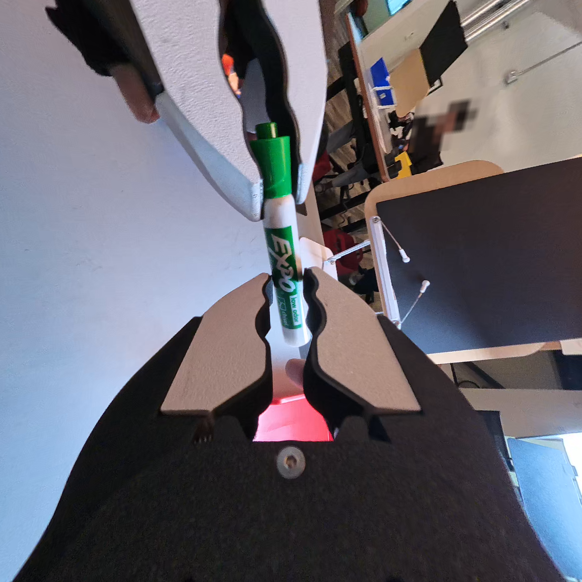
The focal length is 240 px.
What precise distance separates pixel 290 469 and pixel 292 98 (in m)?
0.125

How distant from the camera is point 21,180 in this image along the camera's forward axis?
0.645 ft

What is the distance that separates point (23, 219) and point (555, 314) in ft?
2.166

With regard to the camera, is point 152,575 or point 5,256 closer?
point 152,575

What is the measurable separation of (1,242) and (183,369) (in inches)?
8.65

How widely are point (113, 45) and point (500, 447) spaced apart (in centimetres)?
278.9

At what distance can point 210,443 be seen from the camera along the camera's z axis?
0.053 metres

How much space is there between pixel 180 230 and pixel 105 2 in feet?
0.832

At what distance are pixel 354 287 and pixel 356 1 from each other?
5111 millimetres

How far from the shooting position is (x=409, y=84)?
1.655m

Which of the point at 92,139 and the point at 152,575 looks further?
the point at 92,139

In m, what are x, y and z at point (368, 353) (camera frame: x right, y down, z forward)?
(0.025, 0.020, 0.079)

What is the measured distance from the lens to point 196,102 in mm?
82

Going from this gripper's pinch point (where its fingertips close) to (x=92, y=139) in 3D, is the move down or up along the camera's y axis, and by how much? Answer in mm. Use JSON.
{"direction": "up", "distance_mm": 143}

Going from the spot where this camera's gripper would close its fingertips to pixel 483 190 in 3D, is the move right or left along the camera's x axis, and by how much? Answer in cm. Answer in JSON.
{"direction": "right", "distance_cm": 33.3}

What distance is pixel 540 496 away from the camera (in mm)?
403

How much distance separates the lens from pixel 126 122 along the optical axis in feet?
0.904

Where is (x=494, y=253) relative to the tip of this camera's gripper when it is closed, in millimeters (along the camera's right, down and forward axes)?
(342, -55, 266)

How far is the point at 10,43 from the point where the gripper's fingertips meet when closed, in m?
0.318

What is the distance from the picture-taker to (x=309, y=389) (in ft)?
0.259

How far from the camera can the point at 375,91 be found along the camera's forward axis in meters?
1.894

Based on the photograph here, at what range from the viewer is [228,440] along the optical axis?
0.056 m

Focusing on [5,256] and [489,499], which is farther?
[5,256]

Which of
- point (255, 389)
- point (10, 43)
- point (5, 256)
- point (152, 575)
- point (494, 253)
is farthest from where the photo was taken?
point (494, 253)

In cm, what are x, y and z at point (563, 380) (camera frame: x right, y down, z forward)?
(419.8, 137.3, 375.6)

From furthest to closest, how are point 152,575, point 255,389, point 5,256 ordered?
point 5,256 > point 255,389 > point 152,575

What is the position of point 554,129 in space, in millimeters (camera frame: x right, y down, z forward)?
(3504, -2142, 3246)
